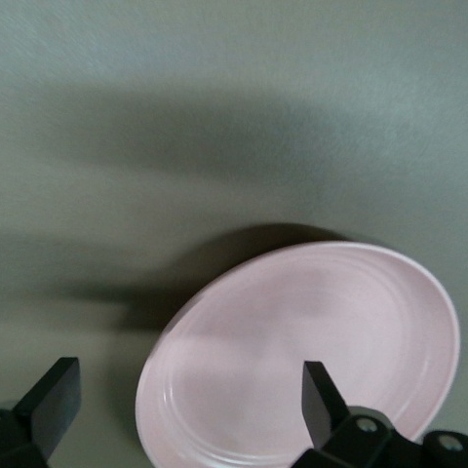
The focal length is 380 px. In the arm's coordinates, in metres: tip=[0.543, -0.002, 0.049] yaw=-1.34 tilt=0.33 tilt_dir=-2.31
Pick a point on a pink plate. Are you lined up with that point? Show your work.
Pink plate: pixel (356, 307)
Going straight down, the gripper lands at: (181, 328)
Offset right in the image ~ 0.110 m
Offset up in the image ~ -0.007 m (as if seen from straight overhead; perspective puts the point's pixel above the landing spot)
Image right, in the arm's axes = (cos(yaw), sin(yaw)) = (cos(-1.34), sin(-1.34)) = (0.229, -0.973)
Image up, in the arm's axes = (-sin(yaw), cos(yaw)) = (0.973, 0.229)
Move = offset right * image right + offset up * image up = 0.110 * (0.229, -0.973) + (-0.007) * (0.973, 0.229) = (0.018, -0.109) m
Goal = tip + move = (0.543, -0.002) + (0.018, -0.109) = (0.561, -0.111) m
Length of the move = sqrt(0.018**2 + (-0.109)**2) = 0.110 m
Lined up (within 0.02 m)? 0.110 >= 0.02, so no
